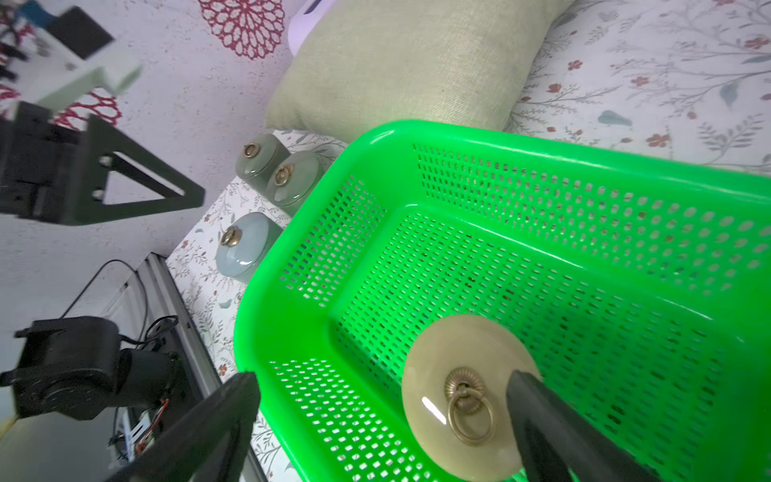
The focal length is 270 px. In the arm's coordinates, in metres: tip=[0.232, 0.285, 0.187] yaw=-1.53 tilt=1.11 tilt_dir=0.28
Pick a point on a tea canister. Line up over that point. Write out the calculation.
Tea canister: at (467, 397)
Going straight down, the gripper lands at: (440, 405)
Error right in the picture ≈ 0.015 m
Error up in the picture ≈ 0.003 m
Picture right, in the arm's axes = (cos(yaw), sin(yaw)) = (cos(-1.53), sin(-1.53)) = (0.041, -0.999)
Picture up, in the arm's axes = (-sin(yaw), cos(yaw)) = (0.999, 0.041)
Move = error right · picture right + error up · picture up = 0.015 · (0.041, -0.999) + 0.003 · (0.999, 0.041) = (0.004, -0.015) m
Target = tip + move = (0.232, 0.285) + (0.004, -0.015) = (0.236, 0.270) m
Length of the move = √(0.004² + (-0.015)²) = 0.016 m
Already lined up (within 0.02 m)? 0.016 < 0.02, so yes
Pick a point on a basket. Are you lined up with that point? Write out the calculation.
Basket: at (500, 139)
Going straight down, the gripper lands at: (440, 405)
Error right in the picture ≈ 0.071 m
Error up in the picture ≈ 0.171 m
Picture right, in the arm's axes = (cos(yaw), sin(yaw)) = (cos(-1.53), sin(-1.53)) = (0.041, -0.999)
Picture up, in the arm's axes = (-sin(yaw), cos(yaw)) = (0.999, 0.041)
Move = error right · picture right + error up · picture up = 0.071 · (0.041, -0.999) + 0.171 · (0.999, 0.041) = (0.174, -0.064) m
Target = tip + move = (0.232, 0.285) + (0.174, -0.064) = (0.406, 0.221) m
Length of the move = √(0.174² + (-0.064)²) = 0.185 m
Lined up (within 0.02 m)? 0.185 ≥ 0.02, so no
